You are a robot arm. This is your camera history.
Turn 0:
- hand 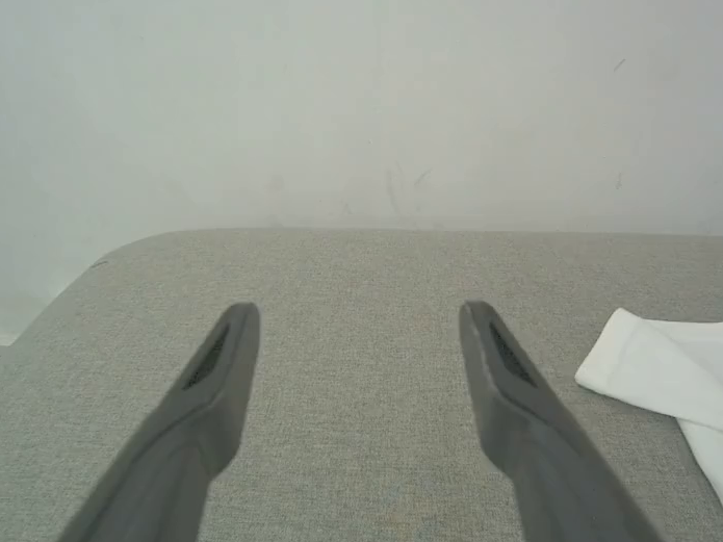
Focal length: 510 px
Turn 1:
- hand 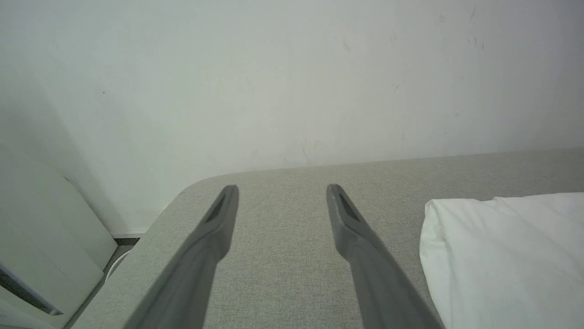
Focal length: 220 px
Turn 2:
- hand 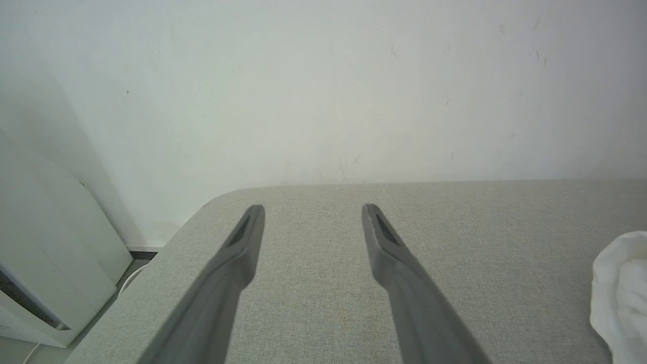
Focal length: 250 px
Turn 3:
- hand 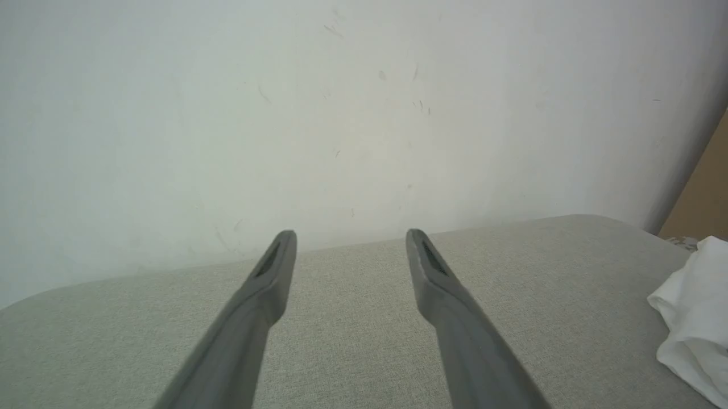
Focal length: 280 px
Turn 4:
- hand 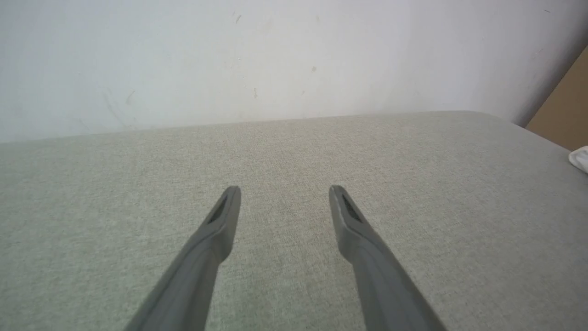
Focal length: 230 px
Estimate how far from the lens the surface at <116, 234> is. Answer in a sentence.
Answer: The camera is 6.7 inches from the surface at <116, 234>.
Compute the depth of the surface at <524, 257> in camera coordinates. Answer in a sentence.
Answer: That's 6.5 inches.
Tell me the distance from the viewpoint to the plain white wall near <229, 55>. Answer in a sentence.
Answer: It's 16.4 inches away.
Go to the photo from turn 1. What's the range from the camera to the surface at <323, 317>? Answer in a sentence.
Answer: I'd say 8.5 inches.
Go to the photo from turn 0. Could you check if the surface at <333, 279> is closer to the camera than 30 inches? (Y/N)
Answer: Y.
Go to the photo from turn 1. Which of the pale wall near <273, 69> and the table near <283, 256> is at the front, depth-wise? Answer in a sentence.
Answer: The nearer one is the table.
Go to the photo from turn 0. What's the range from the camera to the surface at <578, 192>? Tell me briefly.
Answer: Around 23.5 inches.
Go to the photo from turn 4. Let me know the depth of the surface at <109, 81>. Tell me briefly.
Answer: Around 14.9 inches.
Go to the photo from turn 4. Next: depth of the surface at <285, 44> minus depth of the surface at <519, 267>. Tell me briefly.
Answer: By about 10.9 inches.
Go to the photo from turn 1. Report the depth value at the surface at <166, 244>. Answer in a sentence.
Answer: The camera is 13.4 inches from the surface at <166, 244>.
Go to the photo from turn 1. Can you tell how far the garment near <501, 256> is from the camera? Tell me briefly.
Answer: Estimated at 8.9 inches.
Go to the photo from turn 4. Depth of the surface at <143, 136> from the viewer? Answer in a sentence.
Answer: I'd estimate 11.6 inches.
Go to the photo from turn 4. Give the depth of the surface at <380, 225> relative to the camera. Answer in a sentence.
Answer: I'd say 7.3 inches.
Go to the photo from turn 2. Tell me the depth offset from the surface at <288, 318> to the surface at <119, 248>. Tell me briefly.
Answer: by 21.4 inches
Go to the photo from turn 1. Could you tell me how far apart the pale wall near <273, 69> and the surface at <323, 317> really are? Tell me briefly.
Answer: About 19.8 inches.
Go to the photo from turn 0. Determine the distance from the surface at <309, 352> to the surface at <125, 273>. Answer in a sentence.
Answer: It's about 8.3 inches.
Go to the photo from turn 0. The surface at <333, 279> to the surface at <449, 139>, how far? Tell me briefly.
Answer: About 10.3 inches, straight-line.
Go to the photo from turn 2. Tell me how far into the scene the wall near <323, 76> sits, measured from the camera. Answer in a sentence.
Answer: The wall near <323, 76> sits about 21.6 inches away.
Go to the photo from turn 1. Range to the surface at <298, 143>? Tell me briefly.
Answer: Estimated at 24.8 inches.
